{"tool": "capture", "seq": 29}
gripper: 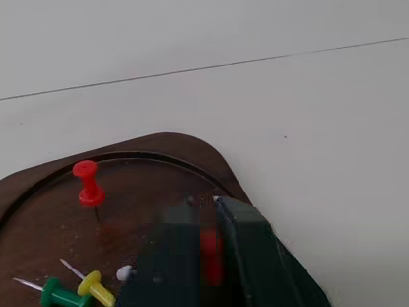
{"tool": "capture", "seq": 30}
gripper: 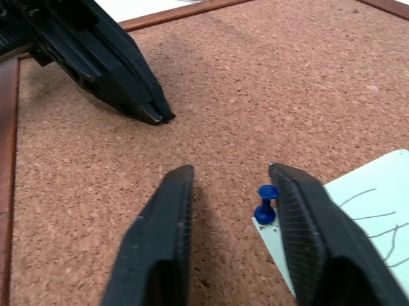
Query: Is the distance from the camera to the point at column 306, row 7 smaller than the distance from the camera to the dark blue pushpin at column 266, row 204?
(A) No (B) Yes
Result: (A)
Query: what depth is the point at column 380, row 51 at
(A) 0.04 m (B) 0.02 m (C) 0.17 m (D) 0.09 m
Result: (C)
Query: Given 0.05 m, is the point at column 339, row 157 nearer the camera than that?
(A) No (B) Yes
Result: (A)
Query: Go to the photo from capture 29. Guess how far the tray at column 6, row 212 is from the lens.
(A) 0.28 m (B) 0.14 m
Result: (B)
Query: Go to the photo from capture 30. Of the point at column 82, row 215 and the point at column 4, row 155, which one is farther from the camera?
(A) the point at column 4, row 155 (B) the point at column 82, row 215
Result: (A)
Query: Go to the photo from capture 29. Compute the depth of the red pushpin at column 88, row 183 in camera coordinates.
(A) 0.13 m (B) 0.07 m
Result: (A)
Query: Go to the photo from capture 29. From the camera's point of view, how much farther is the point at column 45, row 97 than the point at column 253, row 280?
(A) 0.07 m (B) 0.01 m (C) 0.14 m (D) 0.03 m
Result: (C)
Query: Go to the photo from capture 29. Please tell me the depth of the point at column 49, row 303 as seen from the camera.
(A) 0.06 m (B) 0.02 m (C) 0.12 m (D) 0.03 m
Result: (C)
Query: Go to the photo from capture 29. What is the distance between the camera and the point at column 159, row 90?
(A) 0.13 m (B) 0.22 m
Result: (B)
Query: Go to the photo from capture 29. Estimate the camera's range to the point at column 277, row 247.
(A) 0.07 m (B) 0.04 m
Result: (A)
